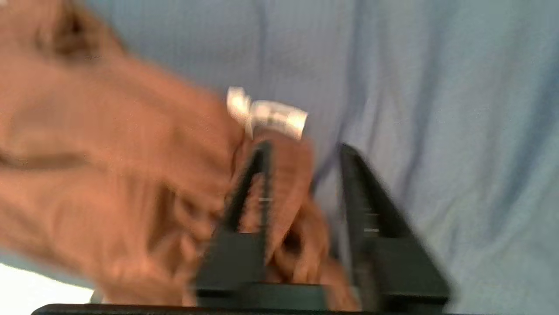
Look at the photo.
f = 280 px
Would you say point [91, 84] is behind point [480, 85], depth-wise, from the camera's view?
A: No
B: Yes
A: No

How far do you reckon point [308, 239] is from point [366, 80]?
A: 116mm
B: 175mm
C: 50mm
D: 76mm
A: 116mm

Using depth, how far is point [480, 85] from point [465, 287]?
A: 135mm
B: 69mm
A: 135mm

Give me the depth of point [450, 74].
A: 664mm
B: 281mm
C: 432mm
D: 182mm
D: 182mm

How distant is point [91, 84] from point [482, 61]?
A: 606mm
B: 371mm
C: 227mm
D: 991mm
C: 227mm

